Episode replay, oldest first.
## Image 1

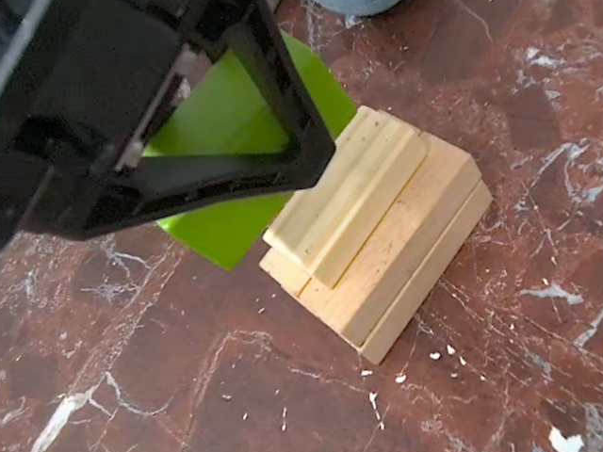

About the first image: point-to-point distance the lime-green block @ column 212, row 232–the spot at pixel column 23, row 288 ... 22.7 centimetres
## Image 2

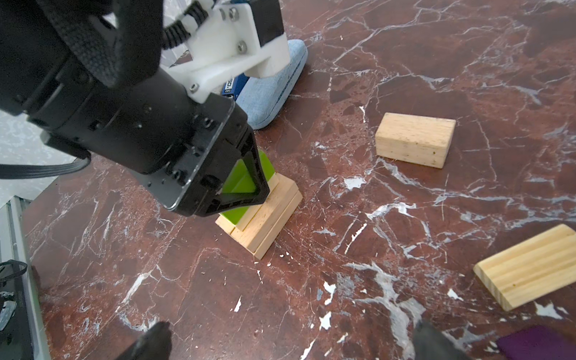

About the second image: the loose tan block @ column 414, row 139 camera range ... 21.6 centimetres
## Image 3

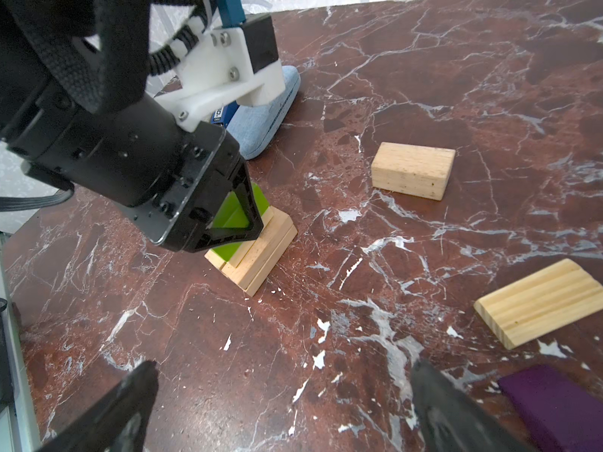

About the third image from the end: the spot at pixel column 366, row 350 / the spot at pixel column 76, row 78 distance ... 14.8 centimetres
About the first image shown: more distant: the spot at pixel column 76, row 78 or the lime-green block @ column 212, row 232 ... the lime-green block @ column 212, row 232
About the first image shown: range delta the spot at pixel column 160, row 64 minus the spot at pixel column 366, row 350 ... -11.2 centimetres
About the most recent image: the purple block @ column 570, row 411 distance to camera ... 13.7 centimetres
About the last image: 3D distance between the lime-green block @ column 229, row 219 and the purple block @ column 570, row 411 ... 21.5 centimetres
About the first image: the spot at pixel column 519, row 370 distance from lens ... 20.6 centimetres
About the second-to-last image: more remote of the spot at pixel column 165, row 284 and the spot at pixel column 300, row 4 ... the spot at pixel column 300, row 4
